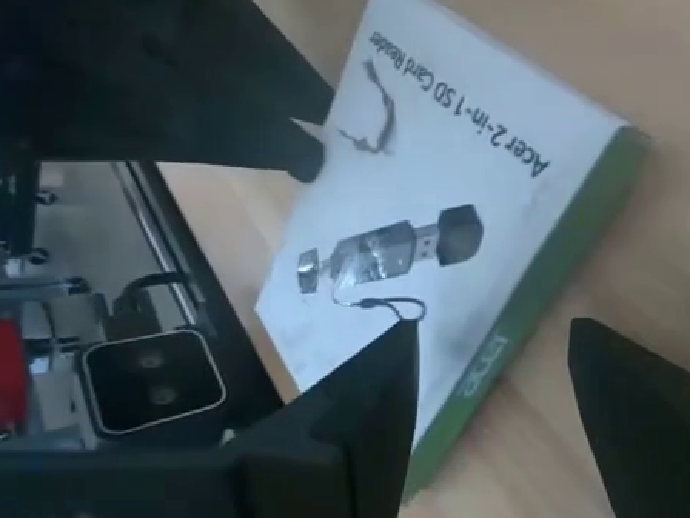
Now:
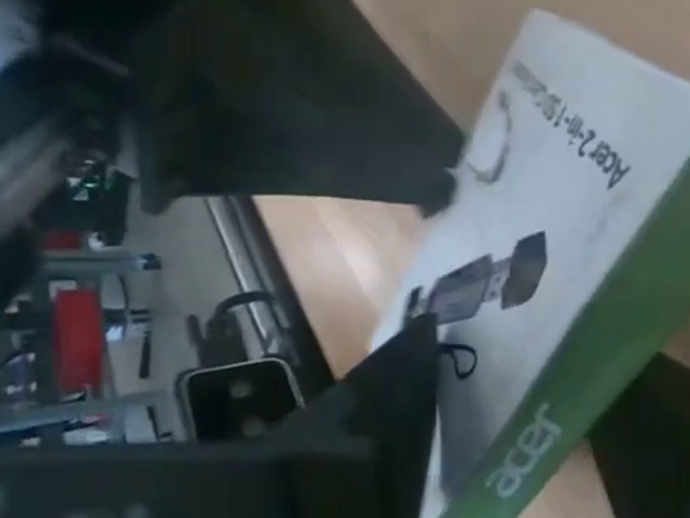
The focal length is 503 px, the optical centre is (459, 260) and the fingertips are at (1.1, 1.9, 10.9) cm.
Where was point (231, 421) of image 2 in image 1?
[140, 392]
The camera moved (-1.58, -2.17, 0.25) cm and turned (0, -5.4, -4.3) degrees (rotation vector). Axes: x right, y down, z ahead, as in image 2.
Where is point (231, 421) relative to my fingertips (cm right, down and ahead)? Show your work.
Same point in image 1: (140, 392)
Lens distortion: small
Corrected for the turn = (140, 392) rotated by (0, 5.4, 4.3) degrees = (195, 364)
Disparity in y = 364 - 421 = -57 px
Pixels from centre = 364 - 260 = 104 px
Depth = (focal length * move down - pixels from centre * move ahead) / disparity = (503 * (-2.17) - 104 * 0.25) / (-57) = (-1091.51 - 26) / (-57) = -1117.51 / (-57) = 19.6 cm
Right of the camera ~ -9.0 cm
Down from the camera ~ 6.4 cm
Offset = (right, down, depth) - fingertips = (-9.0, 6.4, 19.6) - (1.1, 1.9, 10.9) = (-10.1, 4.5, 8.7) cm
Between the fingers? no
